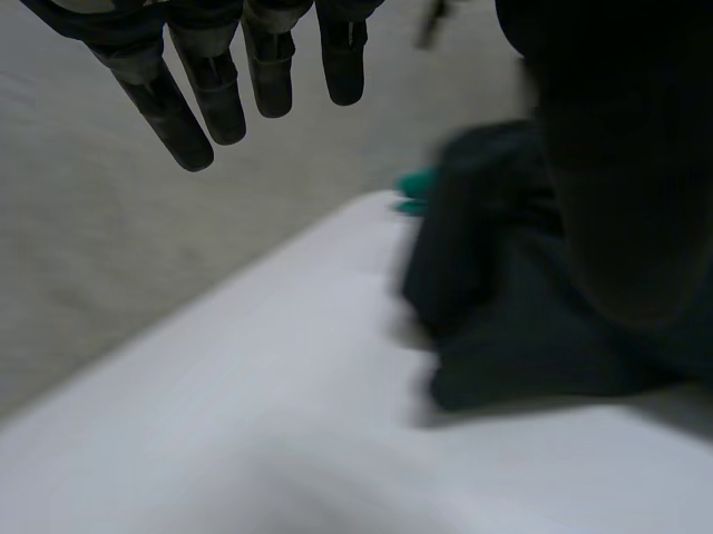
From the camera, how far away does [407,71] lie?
1105 millimetres

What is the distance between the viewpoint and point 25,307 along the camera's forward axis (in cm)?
55.8

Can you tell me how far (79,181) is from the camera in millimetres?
596

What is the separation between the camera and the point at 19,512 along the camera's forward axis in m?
0.383

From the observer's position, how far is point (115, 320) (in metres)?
0.637

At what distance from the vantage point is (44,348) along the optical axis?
575 millimetres

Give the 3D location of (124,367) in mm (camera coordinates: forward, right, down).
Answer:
(583, -313, 131)

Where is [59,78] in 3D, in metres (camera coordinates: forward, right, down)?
(0.574, -0.395, -0.256)

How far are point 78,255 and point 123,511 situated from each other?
0.389 meters

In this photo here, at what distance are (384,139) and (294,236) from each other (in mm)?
367

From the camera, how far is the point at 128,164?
2.101 feet

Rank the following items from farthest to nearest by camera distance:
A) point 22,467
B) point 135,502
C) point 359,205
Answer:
1. point 359,205
2. point 22,467
3. point 135,502

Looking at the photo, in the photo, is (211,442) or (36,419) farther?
(36,419)

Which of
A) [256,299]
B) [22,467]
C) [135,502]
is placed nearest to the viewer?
[135,502]

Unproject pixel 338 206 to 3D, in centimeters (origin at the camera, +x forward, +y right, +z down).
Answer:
(95.9, -4.2, -14.1)

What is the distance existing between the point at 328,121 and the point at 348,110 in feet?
0.224

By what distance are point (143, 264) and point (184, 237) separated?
78 mm

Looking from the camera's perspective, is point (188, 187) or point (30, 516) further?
point (188, 187)

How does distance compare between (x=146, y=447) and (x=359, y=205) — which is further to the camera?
(x=359, y=205)

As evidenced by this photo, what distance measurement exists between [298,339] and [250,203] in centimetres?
37.7

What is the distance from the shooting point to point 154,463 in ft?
1.260

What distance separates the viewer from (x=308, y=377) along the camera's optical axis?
431mm

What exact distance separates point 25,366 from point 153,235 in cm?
24.0
